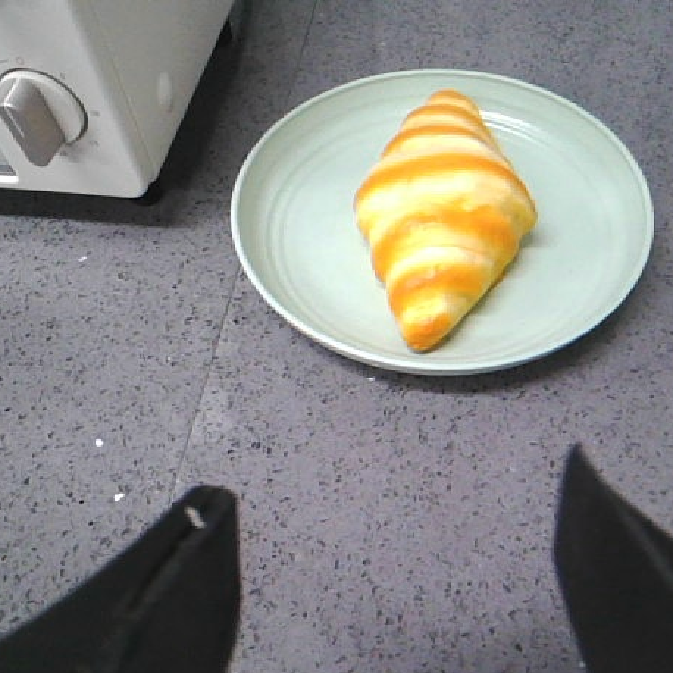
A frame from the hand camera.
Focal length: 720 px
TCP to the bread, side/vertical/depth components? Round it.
right: 0.02 m, up: 0.01 m, forward: 0.21 m

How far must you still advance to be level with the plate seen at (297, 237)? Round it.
approximately 0.26 m

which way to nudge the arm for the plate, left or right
left

